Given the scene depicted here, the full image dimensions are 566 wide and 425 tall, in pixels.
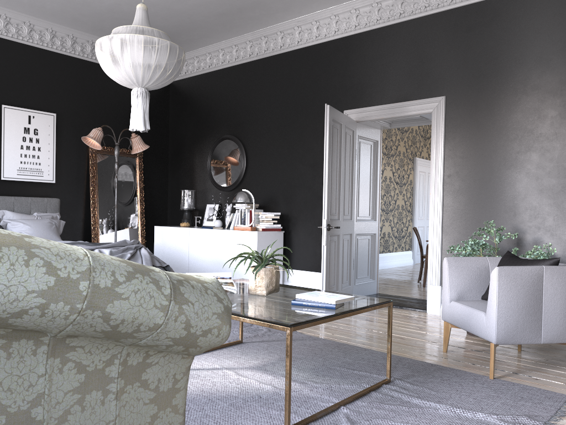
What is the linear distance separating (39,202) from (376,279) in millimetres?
5042

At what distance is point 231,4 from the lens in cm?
652

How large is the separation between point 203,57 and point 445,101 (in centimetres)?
446

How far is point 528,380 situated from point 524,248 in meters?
2.03

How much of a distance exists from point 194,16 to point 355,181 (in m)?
3.29

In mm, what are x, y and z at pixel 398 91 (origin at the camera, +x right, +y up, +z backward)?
(1430, 1613, -6054)

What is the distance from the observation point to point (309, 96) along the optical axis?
695cm

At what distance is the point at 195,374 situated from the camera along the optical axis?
340 cm

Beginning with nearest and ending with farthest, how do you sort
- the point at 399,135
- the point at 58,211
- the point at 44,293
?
the point at 44,293
the point at 58,211
the point at 399,135

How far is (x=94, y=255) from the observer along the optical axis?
113 centimetres

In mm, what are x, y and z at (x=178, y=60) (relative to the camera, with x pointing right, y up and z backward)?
(-927, 1437, -4361)

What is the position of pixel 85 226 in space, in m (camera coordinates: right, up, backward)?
(-3.18, -0.06, -7.91)

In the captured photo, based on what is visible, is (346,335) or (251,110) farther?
(251,110)

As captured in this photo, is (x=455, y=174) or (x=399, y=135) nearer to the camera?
(x=455, y=174)

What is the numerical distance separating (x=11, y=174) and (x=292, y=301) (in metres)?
5.69

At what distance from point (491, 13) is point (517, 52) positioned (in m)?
0.56

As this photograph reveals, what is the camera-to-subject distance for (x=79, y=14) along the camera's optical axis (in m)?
6.98

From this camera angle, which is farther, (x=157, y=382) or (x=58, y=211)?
(x=58, y=211)

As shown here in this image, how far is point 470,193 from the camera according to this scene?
18.0 ft

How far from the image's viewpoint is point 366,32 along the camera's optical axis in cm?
635

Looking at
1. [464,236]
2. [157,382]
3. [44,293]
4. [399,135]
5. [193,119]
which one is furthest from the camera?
[399,135]

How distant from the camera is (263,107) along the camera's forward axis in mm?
7530

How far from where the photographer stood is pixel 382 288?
7.67 m
